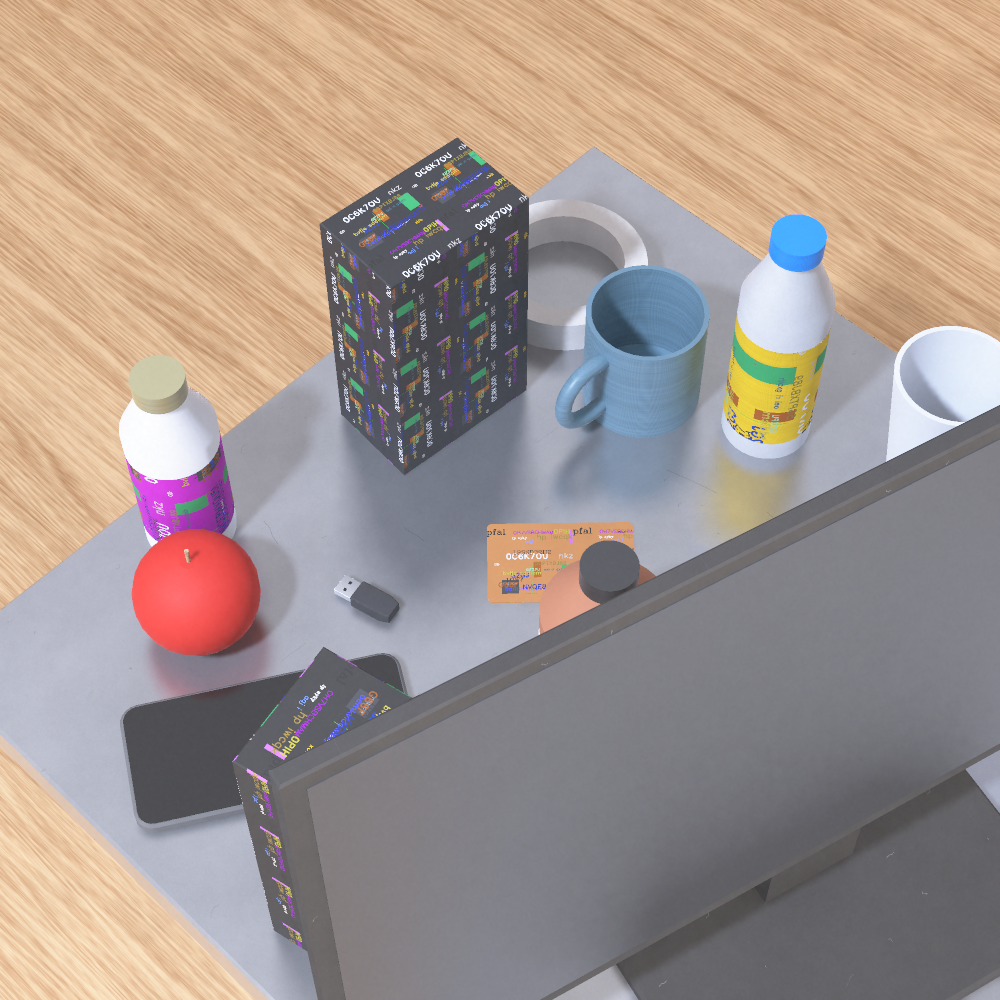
depth to the bottle at (779, 342):
1124 mm
deeper of the plug at (367, 599) and point (318, 343):
Point (318, 343)
straight-line distance the box at (429, 303) to point (599, 8):
1475 mm
